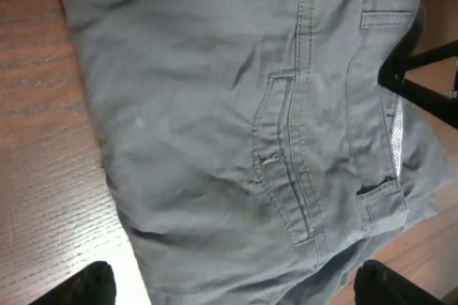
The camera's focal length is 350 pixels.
Please estimate the fingertips' distance from the grey cloth at (x=275, y=165).
(a) 6.8 inches
(b) 13.6 inches
-> (a) 6.8 inches
